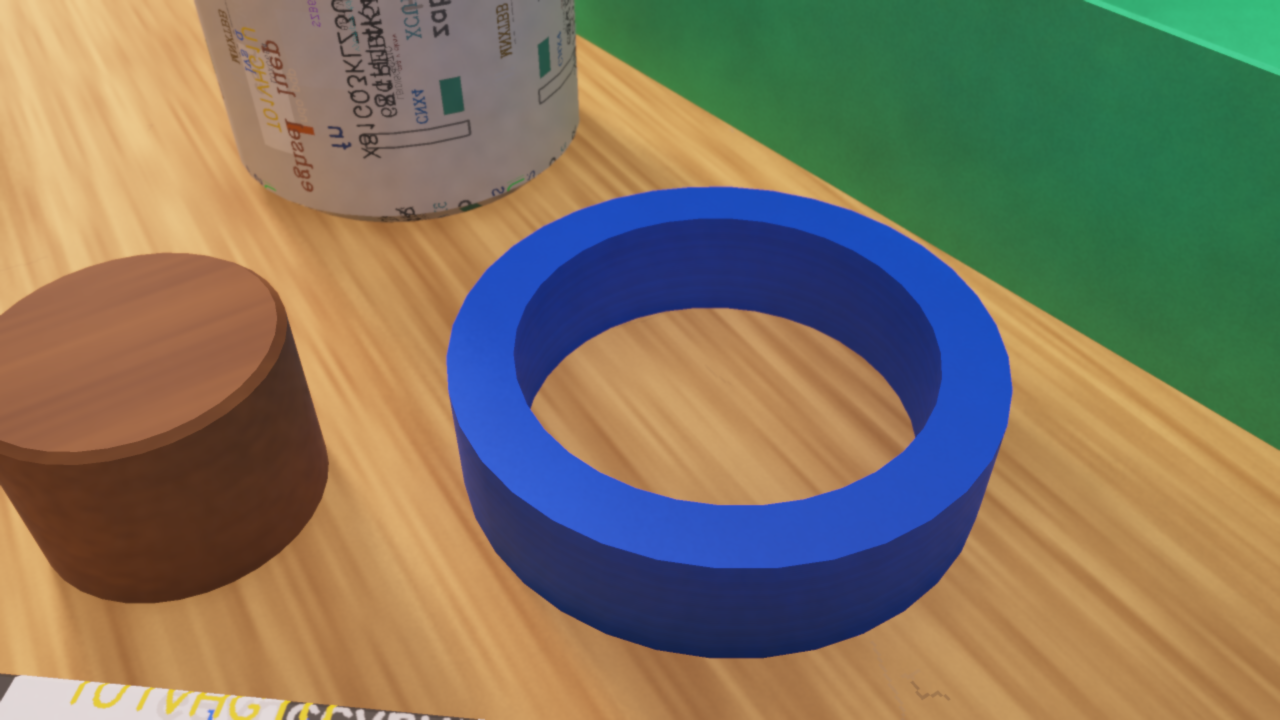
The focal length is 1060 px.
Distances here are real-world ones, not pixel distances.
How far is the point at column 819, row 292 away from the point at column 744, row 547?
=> About 81 mm apart.
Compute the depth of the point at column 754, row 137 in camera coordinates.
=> Depth: 286 mm.
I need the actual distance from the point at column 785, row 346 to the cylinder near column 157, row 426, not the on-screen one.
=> Roughly 124 mm in a straight line.
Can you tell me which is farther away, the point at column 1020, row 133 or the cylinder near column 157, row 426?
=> The point at column 1020, row 133 is more distant.
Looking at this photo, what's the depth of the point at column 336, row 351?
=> I'd estimate 224 mm.
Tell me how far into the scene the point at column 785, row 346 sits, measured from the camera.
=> Depth: 225 mm.
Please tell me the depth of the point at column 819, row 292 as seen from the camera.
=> It's roughly 223 mm from the lens.
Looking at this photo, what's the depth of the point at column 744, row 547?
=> The point at column 744, row 547 sits about 157 mm away.
